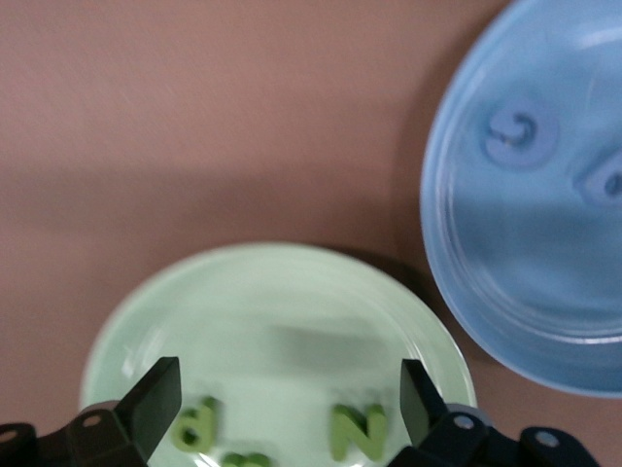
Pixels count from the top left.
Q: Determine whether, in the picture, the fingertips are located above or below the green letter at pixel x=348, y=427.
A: above
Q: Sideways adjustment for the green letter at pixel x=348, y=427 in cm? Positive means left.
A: -2.9
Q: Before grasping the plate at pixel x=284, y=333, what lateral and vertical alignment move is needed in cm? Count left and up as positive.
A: 0.6, 0.8
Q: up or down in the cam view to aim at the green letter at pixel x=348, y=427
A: down
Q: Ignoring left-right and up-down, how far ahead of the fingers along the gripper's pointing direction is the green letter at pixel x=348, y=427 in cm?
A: 3.7
